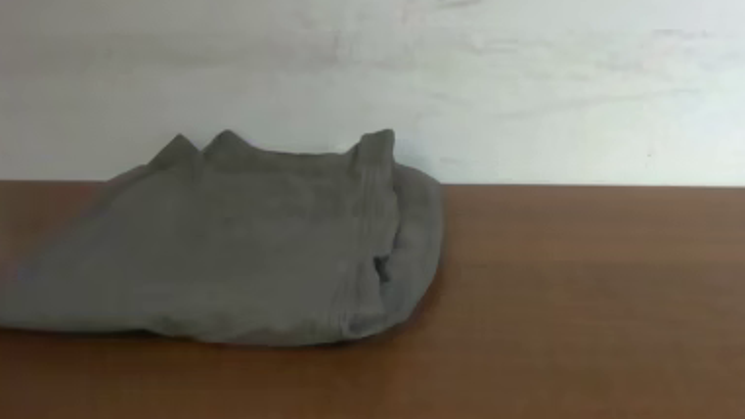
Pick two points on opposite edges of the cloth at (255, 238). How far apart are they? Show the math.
Actual size ≈ 30.0 cm
Edge pixels: (50, 241), (440, 236)
Size in pixels = √((440 - 50)² + (241 - 236)²) = 390 px
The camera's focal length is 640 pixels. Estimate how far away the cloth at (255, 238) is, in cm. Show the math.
Distance = focal length × actual size / size in pixels = 640 × 30.0 / 390 = 49.2 cm
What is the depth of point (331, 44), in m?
0.57
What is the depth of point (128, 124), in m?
0.62
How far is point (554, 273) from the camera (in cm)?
48.2
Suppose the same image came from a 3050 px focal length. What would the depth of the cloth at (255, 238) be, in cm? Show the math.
Distance = focal length × actual size / size in pixels = 3050 × 30.0 / 390 = 234.6 cm
